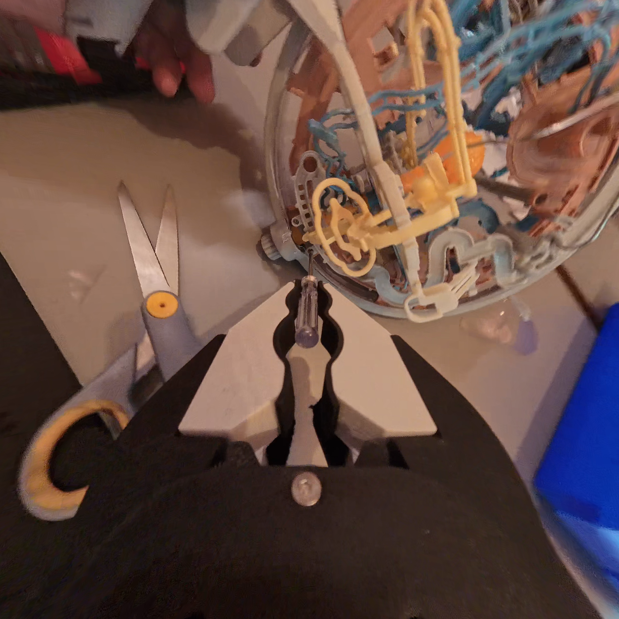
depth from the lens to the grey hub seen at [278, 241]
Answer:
17.8 cm.
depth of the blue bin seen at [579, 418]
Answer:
24.3 cm.
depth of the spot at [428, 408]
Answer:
6.9 cm.
